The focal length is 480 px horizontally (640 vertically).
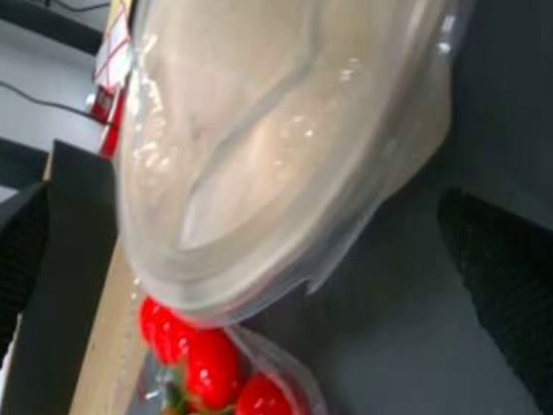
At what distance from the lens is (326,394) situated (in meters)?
0.192

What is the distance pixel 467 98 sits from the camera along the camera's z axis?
0.163 meters

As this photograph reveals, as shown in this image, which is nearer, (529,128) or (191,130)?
(529,128)

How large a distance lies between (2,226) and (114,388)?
0.357 m

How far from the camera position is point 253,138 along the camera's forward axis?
14.7cm

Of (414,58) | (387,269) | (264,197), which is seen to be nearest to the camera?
(414,58)

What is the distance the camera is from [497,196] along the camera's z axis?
5.89 inches

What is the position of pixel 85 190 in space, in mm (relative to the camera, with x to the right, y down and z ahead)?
(-194, -13, 462)

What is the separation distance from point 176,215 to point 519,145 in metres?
0.118

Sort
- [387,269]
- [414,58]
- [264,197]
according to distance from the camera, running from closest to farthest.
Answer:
1. [414,58]
2. [264,197]
3. [387,269]

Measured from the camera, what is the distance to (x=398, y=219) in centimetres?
17.8

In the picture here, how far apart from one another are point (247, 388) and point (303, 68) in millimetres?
100

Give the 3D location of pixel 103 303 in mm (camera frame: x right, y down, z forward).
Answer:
(-184, 77, 488)

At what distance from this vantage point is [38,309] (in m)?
0.468

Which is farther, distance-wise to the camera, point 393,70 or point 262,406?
point 262,406

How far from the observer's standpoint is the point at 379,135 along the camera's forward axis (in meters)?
0.105

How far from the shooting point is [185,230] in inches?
7.02

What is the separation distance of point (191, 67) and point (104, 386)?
0.321m

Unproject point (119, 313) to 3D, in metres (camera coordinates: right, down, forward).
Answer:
(-0.147, 0.075, 0.434)

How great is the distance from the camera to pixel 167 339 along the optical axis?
26.7 cm

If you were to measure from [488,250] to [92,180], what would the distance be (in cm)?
44.3

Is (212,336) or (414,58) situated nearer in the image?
(414,58)

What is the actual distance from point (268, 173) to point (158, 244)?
0.078 metres
